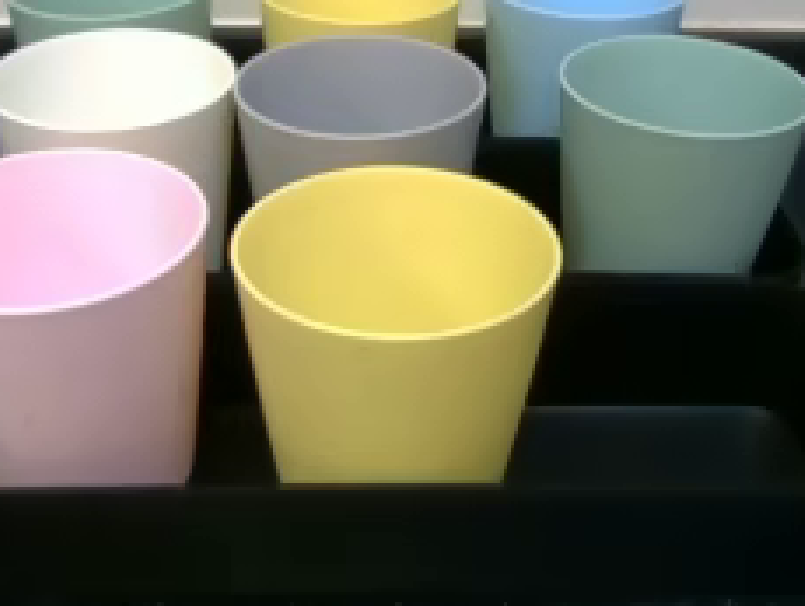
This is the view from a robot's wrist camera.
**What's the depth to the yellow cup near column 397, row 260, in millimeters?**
It's 296 millimeters away.

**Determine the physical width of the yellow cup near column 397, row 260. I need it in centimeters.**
About 6.6 centimeters across.

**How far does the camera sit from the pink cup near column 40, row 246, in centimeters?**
Looks like 29.1 centimeters.

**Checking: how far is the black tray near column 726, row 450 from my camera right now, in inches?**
About 13.3 inches.

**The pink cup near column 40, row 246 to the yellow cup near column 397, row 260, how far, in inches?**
approx 3.6 inches

